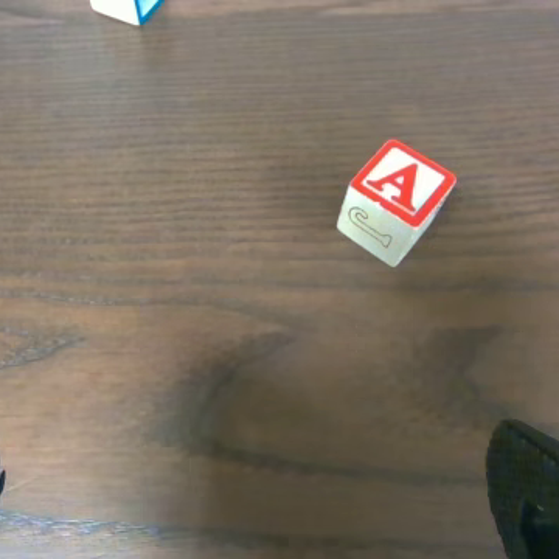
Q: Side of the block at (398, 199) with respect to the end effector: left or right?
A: right
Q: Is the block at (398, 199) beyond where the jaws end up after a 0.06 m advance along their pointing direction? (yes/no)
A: yes
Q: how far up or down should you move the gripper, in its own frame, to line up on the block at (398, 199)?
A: up by 0.022 m
